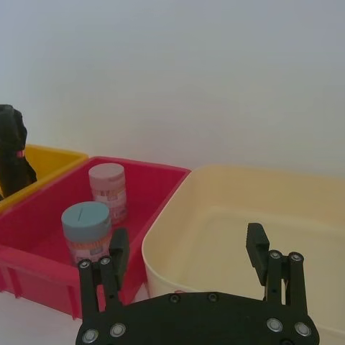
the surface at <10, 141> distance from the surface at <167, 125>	25.7 cm
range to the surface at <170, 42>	44.8 cm
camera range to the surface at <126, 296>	27.7 cm
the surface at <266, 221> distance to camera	42.8 cm
